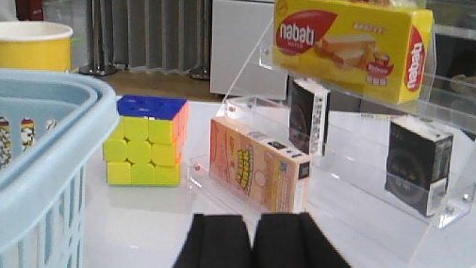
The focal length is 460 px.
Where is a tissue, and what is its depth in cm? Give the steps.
Location: (418, 164)
Edge pixels: (414, 208), (422, 120)
Size in pixels = √((422 - 414)² + (208 - 120)²) = 88 px
True size ≈ 7.8 cm
Depth = focal length · true size / size in pixels = 460 · 7.8 / 88 = 40.8 cm
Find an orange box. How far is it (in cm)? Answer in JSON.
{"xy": [255, 162], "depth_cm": 52.1}
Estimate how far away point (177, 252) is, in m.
0.46
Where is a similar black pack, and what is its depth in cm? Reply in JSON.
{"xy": [308, 115], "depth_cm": 49.9}
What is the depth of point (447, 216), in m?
0.39
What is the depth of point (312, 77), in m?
0.56
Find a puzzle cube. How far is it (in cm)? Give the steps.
Location: (145, 141)
Edge pixels: (142, 185), (148, 97)
Size in pixels = √((148 - 142)² + (185 - 97)²) = 88 px
True size ≈ 11.7 cm
Depth = focal length · true size / size in pixels = 460 · 11.7 / 88 = 61.2 cm
